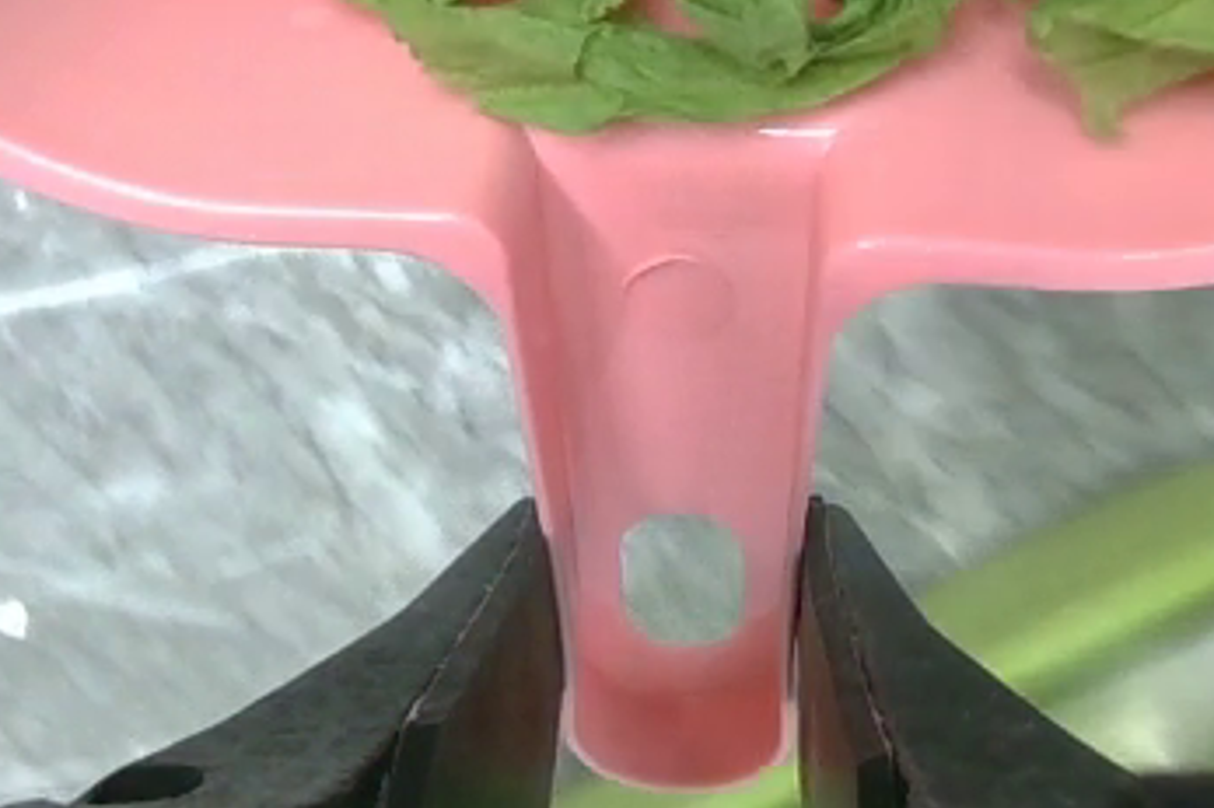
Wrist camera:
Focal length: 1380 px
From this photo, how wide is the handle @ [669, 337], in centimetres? 2.6 centimetres.
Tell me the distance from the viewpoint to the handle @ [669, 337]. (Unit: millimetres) 124 millimetres.
